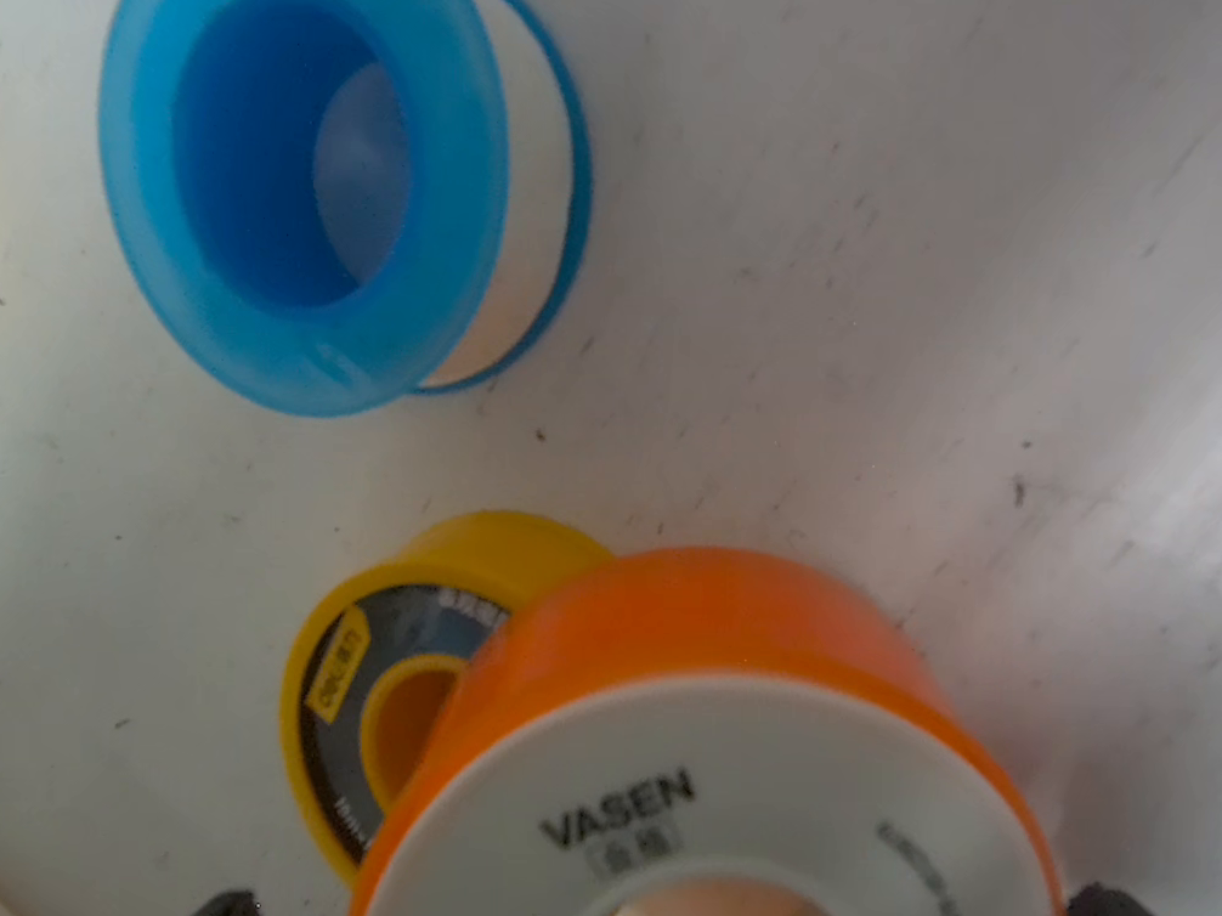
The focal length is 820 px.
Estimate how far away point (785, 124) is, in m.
0.096
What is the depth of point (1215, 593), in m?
0.093
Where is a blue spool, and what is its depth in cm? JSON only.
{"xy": [333, 210], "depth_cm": 11.2}
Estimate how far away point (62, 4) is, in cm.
12.2
